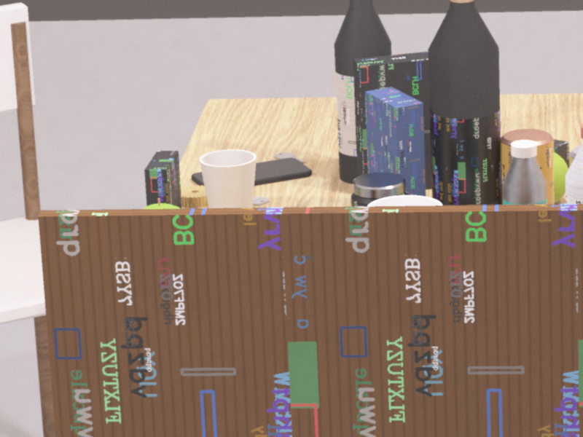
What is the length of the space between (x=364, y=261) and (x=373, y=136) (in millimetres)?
640

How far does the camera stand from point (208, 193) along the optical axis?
3.339 meters

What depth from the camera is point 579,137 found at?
3.654m

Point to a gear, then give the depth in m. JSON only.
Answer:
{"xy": [194, 197], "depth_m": 3.430}

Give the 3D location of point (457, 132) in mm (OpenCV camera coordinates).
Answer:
(205, -106, 3233)

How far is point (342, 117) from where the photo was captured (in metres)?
3.478

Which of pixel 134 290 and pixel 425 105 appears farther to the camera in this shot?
pixel 425 105

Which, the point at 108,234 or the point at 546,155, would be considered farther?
the point at 546,155

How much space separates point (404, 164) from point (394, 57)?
0.222 meters

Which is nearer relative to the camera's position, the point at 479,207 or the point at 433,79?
the point at 479,207

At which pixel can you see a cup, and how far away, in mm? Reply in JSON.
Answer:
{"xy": [229, 178], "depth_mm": 3313}

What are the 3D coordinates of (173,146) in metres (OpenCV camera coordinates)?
(-0.298, -0.183, 6.611)

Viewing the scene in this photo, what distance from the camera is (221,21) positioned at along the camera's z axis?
778.6 centimetres

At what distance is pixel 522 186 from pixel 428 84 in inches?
14.86

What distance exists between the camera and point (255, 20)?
7776 mm

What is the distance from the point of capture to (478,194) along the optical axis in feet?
10.690

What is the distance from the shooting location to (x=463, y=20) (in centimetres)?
320.8

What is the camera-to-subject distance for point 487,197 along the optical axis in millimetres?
3265

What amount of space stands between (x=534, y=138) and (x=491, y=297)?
60.7 centimetres
